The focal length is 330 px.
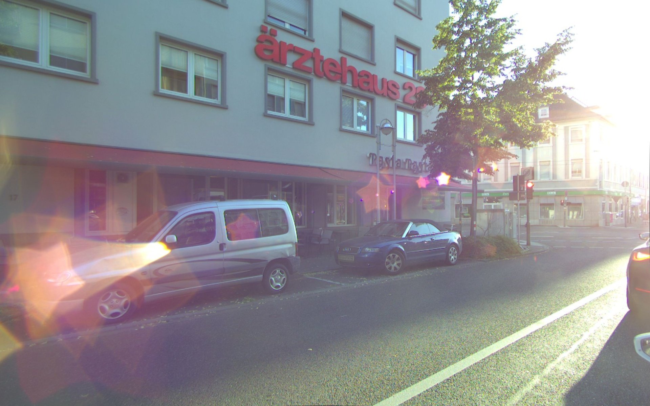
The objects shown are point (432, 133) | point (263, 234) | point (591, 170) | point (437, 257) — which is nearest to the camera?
point (263, 234)

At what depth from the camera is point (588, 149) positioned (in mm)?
35717

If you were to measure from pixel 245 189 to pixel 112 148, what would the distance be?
3.78 meters

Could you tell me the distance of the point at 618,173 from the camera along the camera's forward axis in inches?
1673

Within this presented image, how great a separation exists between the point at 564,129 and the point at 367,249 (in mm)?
39034

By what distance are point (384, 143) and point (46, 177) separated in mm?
11908

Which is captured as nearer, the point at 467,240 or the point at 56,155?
the point at 56,155

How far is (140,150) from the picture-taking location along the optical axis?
8.80m

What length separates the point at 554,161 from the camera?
122 feet

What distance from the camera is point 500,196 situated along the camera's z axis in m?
39.6

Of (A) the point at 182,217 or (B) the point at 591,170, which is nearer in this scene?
(A) the point at 182,217

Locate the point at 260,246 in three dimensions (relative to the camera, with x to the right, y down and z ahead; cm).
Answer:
(-123, 73, 616)

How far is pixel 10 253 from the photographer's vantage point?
24.2 feet

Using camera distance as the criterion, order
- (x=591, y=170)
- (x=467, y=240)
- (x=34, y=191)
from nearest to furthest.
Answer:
(x=34, y=191) → (x=467, y=240) → (x=591, y=170)

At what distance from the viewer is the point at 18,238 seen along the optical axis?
747 centimetres

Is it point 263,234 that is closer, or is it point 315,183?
point 263,234

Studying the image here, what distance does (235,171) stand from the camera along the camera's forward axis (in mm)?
8608

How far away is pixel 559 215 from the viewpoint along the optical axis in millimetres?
36866

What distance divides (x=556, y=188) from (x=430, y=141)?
3121 cm

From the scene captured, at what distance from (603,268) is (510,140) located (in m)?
5.07

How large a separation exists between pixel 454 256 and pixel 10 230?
37.0ft

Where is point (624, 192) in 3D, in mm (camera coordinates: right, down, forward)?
(37957, -1650, 42540)

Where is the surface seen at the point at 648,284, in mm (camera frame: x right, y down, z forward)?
(4084, 971, 4242)
